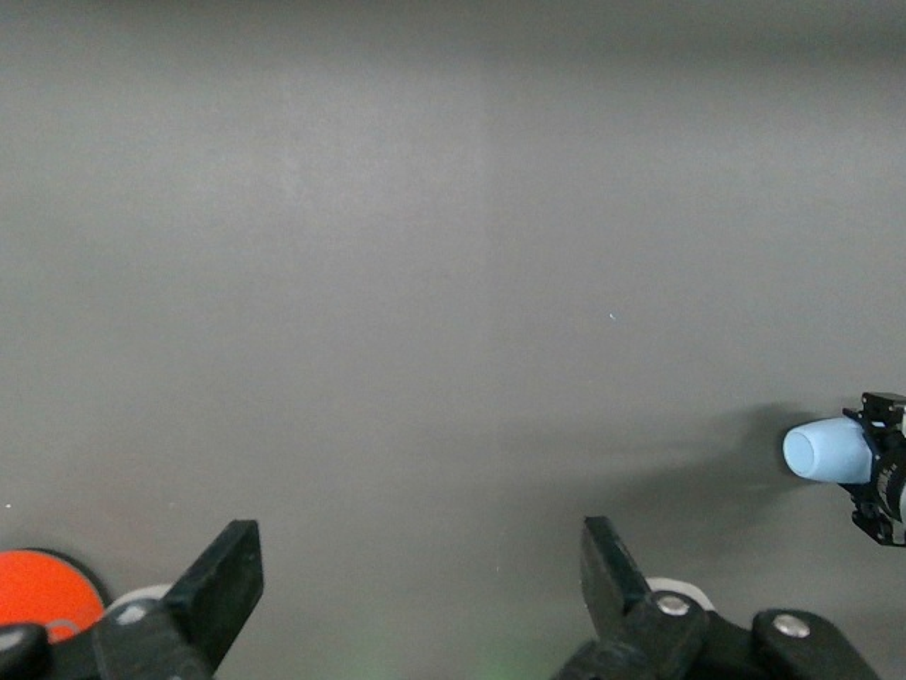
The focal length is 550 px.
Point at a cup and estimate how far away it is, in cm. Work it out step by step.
Pixel: (828, 449)
Opposite edges: (828, 420), (828, 482)
Size in the image = 482 − 420 = 62 px
True size ≈ 6.5 cm
Depth = focal length × true size ÷ size in the image = 550 × 6.5 ÷ 62 = 57.7 cm
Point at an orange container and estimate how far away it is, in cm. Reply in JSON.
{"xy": [41, 590], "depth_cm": 61.1}
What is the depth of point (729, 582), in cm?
65.9
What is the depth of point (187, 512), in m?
0.631
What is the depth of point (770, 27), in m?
0.575
